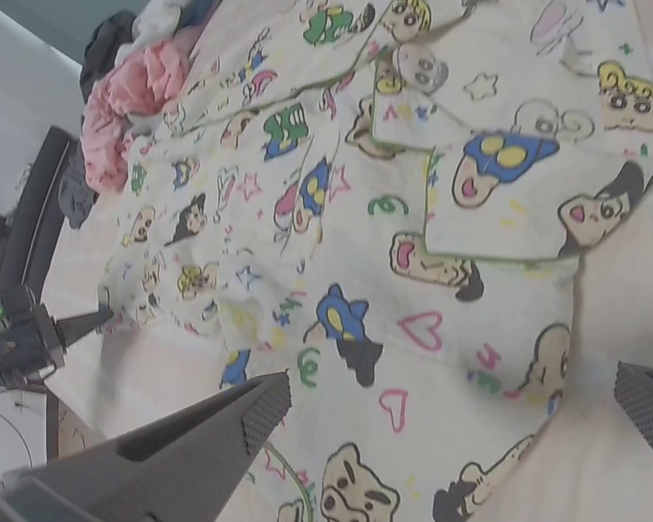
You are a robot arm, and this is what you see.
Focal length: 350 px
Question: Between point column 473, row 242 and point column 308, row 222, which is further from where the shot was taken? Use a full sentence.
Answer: Between point column 308, row 222 and point column 473, row 242, the greater distance from the camera belongs to point column 308, row 222.

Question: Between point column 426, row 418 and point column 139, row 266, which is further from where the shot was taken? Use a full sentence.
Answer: Between point column 139, row 266 and point column 426, row 418, the greater distance from the camera belongs to point column 139, row 266.

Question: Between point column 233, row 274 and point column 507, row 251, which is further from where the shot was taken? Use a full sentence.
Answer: Between point column 507, row 251 and point column 233, row 274, the greater distance from the camera belongs to point column 233, row 274.

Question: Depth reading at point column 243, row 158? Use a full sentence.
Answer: Seen from the camera, point column 243, row 158 lies at a depth of 31.2 cm.

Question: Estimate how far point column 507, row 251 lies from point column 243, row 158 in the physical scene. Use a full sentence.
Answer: The segment joining point column 243, row 158 and point column 507, row 251 has a length of 25.3 cm.

